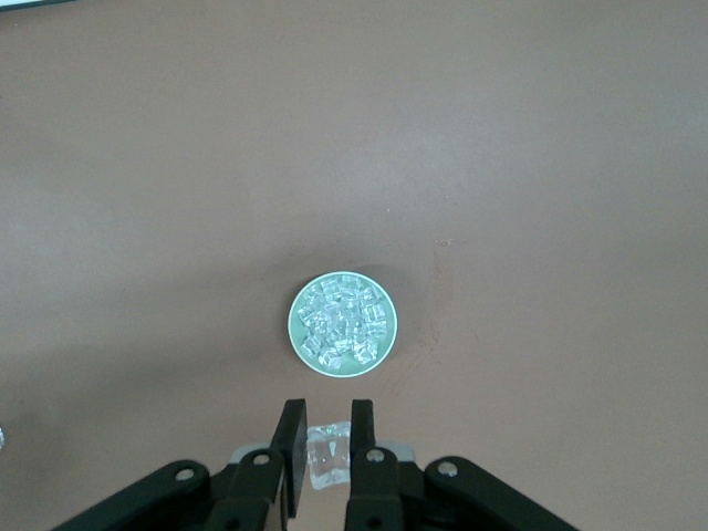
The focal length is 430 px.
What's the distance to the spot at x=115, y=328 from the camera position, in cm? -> About 57.6 cm.
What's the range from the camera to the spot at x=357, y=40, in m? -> 0.535 m or so.
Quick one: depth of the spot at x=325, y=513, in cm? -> That's 61.9 cm.
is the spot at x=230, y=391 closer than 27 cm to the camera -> no
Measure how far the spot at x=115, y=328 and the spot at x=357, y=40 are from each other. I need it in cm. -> About 49.5 cm.
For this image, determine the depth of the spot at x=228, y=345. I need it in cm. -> 58.2 cm or so.
